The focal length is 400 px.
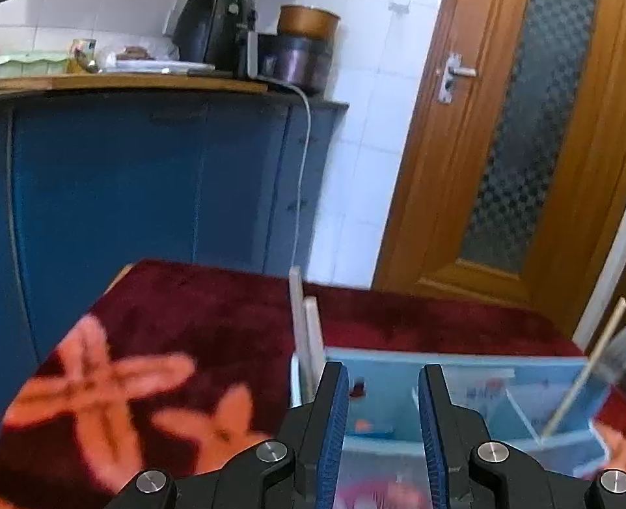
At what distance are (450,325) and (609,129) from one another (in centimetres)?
119.1

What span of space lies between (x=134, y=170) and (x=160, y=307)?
419mm

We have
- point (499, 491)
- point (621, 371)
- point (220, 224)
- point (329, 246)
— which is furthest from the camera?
point (329, 246)

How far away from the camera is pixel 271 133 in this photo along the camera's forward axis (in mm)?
1104

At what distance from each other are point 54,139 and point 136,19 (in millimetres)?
773

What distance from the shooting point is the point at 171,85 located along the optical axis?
646 millimetres

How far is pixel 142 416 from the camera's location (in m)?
0.246

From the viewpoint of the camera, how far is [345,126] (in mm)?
1497

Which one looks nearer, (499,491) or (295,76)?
(499,491)

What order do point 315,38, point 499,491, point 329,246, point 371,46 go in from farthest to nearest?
point 329,246, point 371,46, point 315,38, point 499,491

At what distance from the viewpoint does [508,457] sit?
6.8 cm

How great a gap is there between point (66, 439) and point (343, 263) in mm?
1486

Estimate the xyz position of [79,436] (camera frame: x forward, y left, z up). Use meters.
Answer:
(0.216, 0.162, -0.115)

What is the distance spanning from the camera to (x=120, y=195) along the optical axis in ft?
2.206

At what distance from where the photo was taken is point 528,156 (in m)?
1.212

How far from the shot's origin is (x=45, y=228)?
53.4 cm

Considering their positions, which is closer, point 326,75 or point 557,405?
point 557,405

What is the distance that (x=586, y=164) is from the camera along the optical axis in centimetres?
114.1

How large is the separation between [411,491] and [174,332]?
256 mm

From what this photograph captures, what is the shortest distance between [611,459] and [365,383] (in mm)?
263

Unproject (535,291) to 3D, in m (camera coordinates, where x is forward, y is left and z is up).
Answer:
(1.336, -0.828, -0.138)

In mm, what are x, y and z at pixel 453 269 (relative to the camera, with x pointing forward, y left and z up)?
(1417, -513, -55)

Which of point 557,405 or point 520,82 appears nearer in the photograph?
point 557,405
